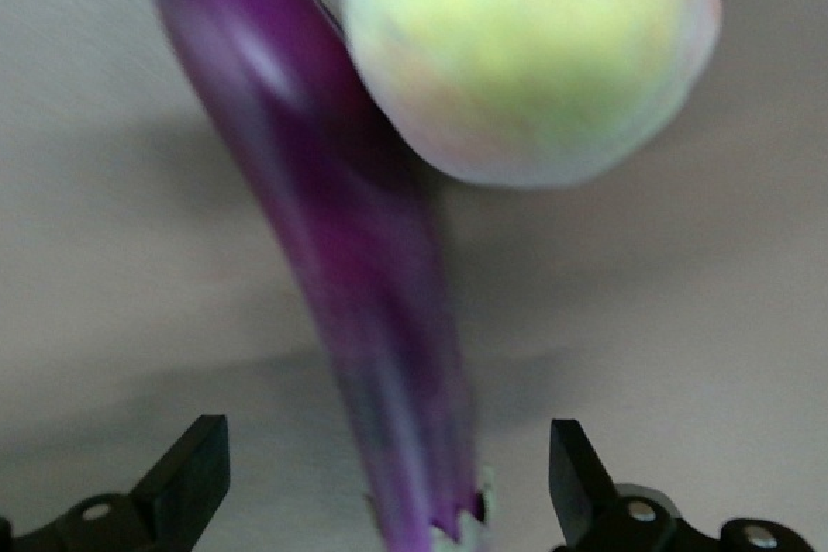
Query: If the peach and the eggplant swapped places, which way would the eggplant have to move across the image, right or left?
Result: right
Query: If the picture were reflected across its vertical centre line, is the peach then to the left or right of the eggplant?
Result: left
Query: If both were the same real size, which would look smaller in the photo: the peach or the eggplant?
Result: the eggplant
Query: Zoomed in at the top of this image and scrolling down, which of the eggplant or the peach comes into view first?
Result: the peach
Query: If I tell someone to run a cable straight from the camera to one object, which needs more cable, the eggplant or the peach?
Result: the eggplant
